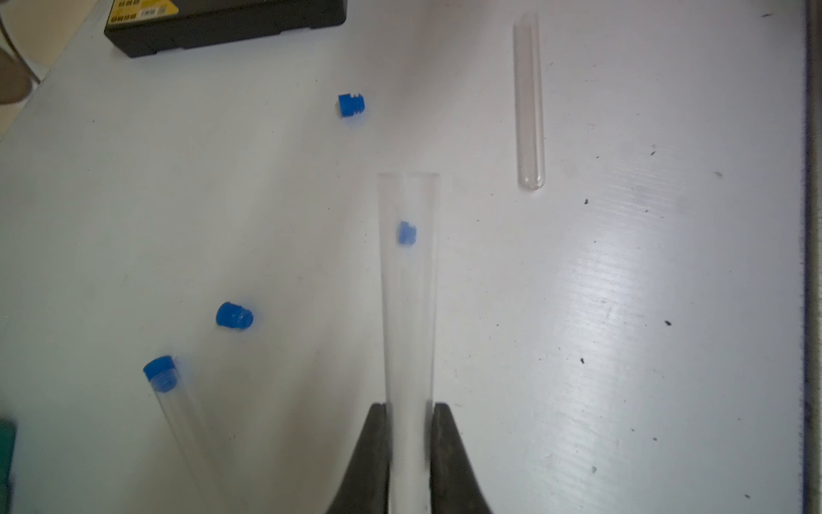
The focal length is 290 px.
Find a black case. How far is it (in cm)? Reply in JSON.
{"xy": [209, 22], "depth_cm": 27.8}
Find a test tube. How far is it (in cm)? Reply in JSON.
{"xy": [186, 427], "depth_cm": 19.8}
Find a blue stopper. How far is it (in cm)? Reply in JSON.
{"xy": [235, 316], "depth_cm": 20.2}
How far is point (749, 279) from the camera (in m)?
0.180
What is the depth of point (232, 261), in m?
0.227
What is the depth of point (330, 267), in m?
0.215
